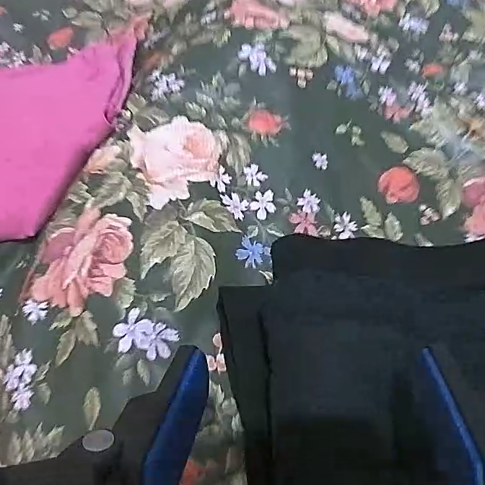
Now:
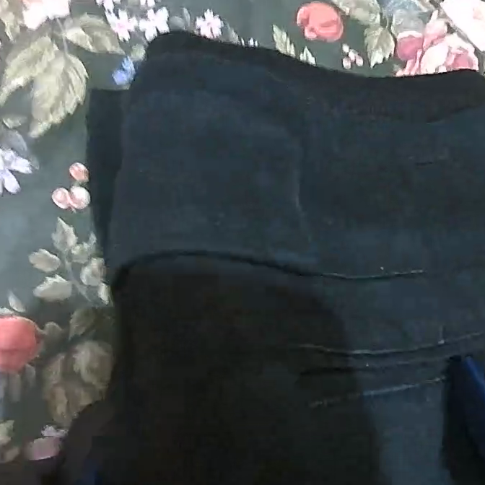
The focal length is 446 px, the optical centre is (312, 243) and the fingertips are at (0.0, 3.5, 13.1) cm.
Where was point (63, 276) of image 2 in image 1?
[216, 425]
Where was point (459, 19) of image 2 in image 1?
out of view
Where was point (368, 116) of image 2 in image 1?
[457, 294]
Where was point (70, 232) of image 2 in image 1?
[218, 390]
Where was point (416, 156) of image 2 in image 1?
out of view
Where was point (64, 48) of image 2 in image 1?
[192, 231]
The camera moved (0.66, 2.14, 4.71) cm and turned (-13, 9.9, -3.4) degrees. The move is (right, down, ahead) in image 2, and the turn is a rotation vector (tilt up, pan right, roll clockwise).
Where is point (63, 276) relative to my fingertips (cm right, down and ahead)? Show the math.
In image 1: (216, 425)
Lens distortion: too large to triangulate
Depth by eye ≈ 12.5 cm
Right of the camera ≈ -7.9 cm
Down from the camera ≈ 1.0 cm
From the fingertips = (right, down, depth) - fingertips = (-7.9, 1.0, 12.5) - (0.0, 3.5, 13.1) = (-7.9, -2.5, -0.6) cm
Between the fingers? no
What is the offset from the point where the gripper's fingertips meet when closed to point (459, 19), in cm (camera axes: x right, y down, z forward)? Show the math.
In image 1: out of view, so can't triangulate
Depth by eye ≈ 27.0 cm
Right of the camera ≈ 10.2 cm
Down from the camera ≈ -15.6 cm
From the fingertips = (right, down, depth) - fingertips = (10.2, -15.6, 27.0) - (0.0, 3.5, 13.1) = (10.2, -19.1, 13.9) cm
Between the fingers? no
